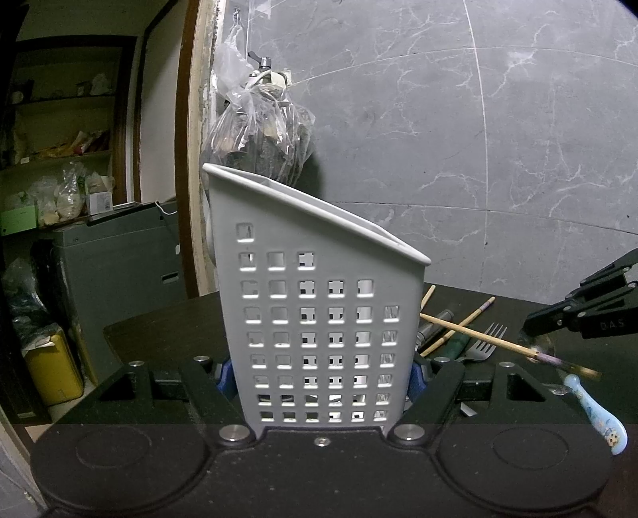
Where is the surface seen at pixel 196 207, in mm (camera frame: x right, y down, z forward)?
(-333, -185, 736)

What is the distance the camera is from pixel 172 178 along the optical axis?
1167 mm

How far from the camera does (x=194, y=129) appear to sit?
674mm

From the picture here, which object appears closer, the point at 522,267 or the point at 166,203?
the point at 522,267

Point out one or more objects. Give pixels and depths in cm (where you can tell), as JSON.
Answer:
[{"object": "grey marble wall", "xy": [478, 159], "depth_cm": 42.6}, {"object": "clear plastic bag", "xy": [258, 132]}, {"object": "spoon", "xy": [598, 418]}]

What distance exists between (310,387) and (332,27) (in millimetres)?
731

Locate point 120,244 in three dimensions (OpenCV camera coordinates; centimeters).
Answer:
(-69.3, -10.8, 85.9)

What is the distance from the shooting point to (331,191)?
0.63 meters

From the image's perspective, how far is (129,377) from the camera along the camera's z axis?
0.258 feet

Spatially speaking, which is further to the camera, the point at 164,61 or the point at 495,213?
the point at 164,61

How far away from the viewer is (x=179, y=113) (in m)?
0.69

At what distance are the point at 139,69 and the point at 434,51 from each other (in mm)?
1758

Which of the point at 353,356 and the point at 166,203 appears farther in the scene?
the point at 166,203

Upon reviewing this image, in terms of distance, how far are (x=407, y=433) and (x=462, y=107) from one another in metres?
0.53

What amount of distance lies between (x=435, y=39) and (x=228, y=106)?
16.28 inches

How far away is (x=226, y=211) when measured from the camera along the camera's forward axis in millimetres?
87

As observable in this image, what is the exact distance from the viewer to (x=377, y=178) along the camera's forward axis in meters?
0.56

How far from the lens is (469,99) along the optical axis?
401mm
